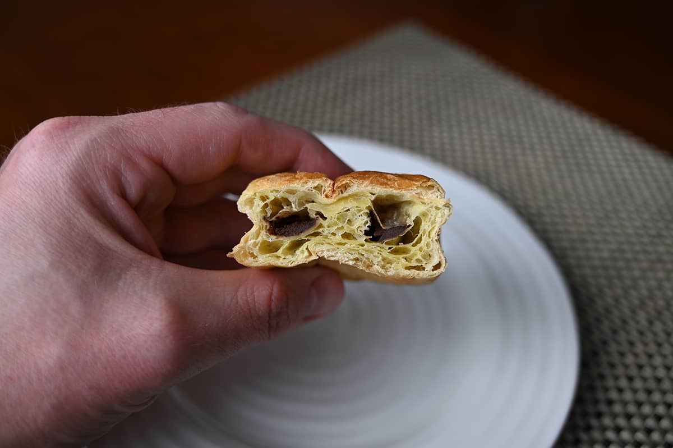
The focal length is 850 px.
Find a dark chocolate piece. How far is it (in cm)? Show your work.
Position in the image: (291, 223)
Opposite edges: (268, 226), (317, 220)
Apparent size = √((317 − 268)² + (226 − 220)²) = 49 px
Actual size ≈ 1.8 cm
Depth = focal length × actual size / apparent size = 850 × 1.8 / 49 = 31.2 cm
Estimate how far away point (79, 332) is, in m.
0.286
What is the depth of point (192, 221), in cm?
39.3
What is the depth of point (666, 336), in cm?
39.4
